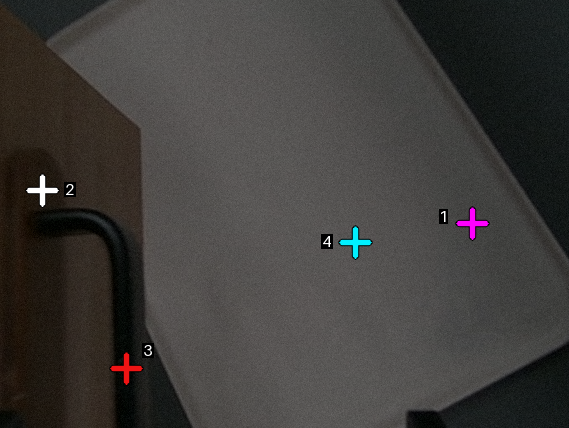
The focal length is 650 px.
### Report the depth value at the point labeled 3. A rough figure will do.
~169 mm

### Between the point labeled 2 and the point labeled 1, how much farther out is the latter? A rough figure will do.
~253 mm

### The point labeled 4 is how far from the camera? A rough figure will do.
~454 mm

